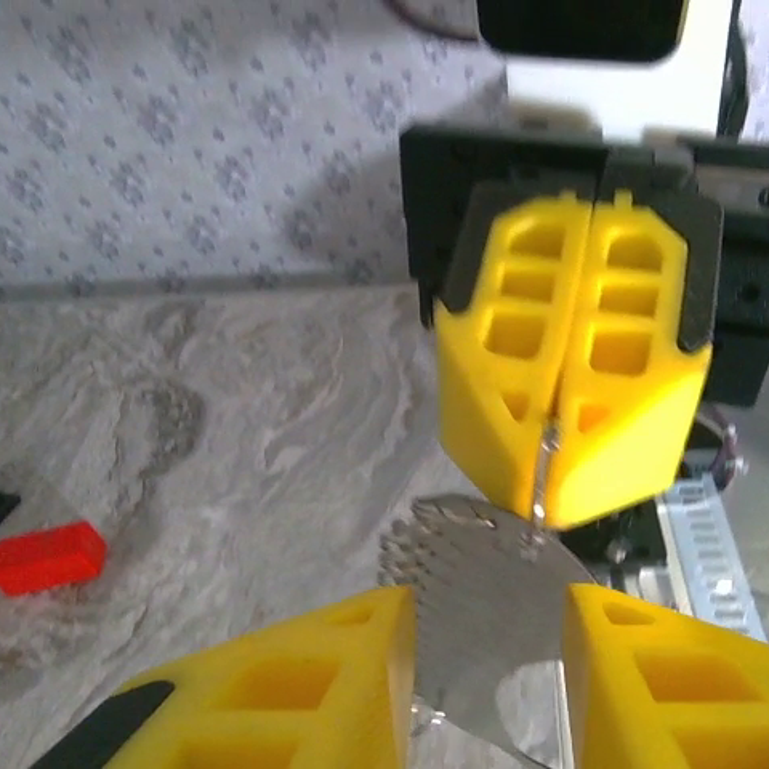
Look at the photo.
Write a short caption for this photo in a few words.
Yellow robot grippers above a marbled surface
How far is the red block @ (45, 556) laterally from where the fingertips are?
Just about 29.2cm left.
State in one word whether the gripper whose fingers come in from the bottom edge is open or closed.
Open
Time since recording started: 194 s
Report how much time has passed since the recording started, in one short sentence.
194 seconds have passed since the recording started.
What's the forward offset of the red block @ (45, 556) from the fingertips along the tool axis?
Something like 25.3cm.
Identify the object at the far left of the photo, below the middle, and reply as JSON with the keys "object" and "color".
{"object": "block", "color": "red"}
